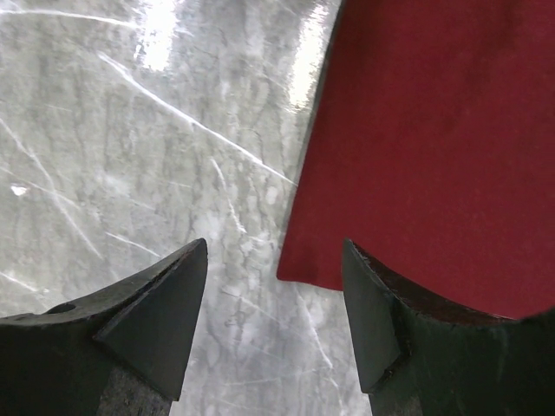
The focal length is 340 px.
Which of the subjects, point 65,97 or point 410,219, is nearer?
point 65,97

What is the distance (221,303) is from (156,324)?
4.46 inches

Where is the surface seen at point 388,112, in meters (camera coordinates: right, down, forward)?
(0.058, -0.052, 0.189)

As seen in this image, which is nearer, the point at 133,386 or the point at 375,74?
the point at 133,386

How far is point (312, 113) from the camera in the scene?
0.190 m

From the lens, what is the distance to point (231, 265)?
199 mm

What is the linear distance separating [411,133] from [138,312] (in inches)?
6.59

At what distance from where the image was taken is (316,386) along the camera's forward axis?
21.9 cm

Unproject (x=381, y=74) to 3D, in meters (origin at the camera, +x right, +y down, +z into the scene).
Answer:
(0.053, -0.072, 0.186)

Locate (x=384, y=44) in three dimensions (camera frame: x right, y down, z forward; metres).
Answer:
(0.054, -0.088, 0.183)

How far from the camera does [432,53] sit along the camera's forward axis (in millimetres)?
186

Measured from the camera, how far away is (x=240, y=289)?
202mm

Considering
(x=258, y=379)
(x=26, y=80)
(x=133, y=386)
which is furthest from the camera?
(x=258, y=379)

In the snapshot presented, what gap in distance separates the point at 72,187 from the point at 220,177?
0.258 ft

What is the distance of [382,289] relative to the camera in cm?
8.9

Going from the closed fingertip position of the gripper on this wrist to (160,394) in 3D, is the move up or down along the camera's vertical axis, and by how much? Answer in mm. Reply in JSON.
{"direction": "down", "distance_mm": 35}

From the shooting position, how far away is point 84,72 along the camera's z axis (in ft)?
0.565

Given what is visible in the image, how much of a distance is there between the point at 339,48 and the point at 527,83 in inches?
4.34

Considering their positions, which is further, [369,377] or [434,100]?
[434,100]

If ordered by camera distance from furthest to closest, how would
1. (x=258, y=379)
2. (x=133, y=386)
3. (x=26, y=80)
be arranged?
1. (x=258, y=379)
2. (x=26, y=80)
3. (x=133, y=386)

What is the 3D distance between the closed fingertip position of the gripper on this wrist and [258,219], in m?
0.049

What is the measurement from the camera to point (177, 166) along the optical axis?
0.609 feet

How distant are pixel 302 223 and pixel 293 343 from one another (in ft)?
0.255

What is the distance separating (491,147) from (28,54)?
0.253 metres

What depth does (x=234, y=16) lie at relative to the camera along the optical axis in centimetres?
17.7

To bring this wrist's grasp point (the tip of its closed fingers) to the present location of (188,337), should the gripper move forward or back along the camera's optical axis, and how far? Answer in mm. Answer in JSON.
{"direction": "back", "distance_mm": 28}

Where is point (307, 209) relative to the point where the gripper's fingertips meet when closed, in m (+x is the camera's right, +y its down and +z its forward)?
(0.019, -0.017, 0.046)
